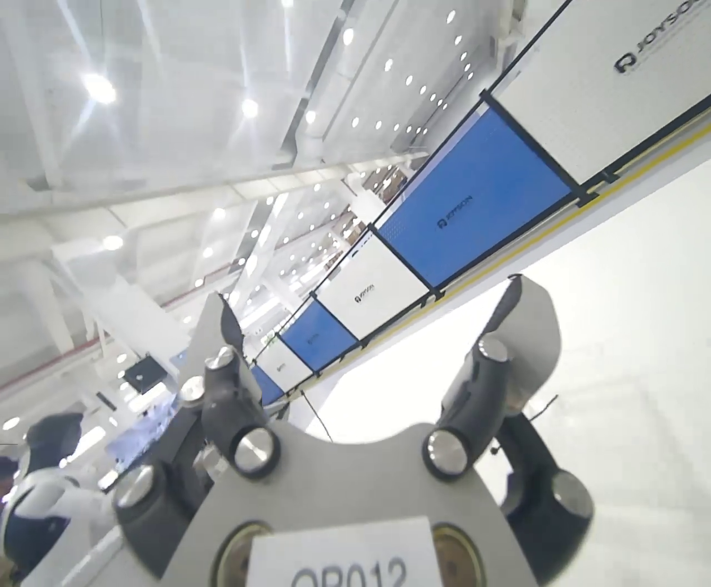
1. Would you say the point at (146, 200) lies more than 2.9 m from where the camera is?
Yes
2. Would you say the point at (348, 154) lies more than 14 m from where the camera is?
No
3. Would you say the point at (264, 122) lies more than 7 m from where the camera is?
No
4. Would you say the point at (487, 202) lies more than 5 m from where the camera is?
No
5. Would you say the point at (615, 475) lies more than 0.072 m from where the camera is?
Yes
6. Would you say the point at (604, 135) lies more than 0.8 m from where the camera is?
Yes
